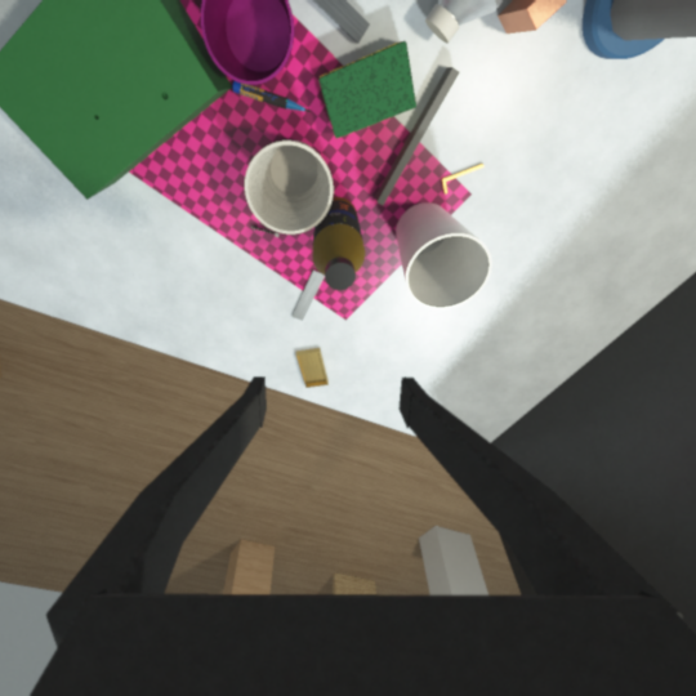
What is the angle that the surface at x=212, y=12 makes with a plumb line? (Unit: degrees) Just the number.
4

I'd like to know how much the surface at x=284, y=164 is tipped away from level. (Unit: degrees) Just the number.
0

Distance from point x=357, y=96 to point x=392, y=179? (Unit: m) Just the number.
0.097

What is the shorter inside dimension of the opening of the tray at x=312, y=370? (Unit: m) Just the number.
0.038

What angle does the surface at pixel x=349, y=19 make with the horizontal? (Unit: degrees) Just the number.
0

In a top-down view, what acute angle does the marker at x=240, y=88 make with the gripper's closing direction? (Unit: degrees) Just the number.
16

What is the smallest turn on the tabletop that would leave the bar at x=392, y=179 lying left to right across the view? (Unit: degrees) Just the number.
61

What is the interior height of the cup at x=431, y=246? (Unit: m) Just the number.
0.127

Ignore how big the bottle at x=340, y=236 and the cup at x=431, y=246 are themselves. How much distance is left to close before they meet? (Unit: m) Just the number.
0.045

